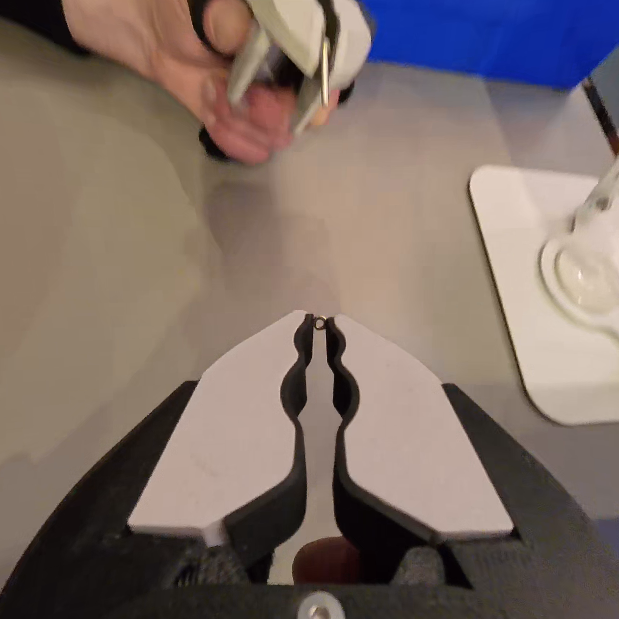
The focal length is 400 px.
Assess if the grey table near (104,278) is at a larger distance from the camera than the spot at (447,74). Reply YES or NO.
NO

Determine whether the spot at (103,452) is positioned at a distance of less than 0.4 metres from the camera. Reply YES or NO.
YES

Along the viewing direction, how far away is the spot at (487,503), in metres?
0.065 metres

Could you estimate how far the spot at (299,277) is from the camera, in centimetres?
27.7 centimetres

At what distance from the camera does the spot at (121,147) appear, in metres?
0.294 metres

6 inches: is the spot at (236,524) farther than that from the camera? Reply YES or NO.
NO

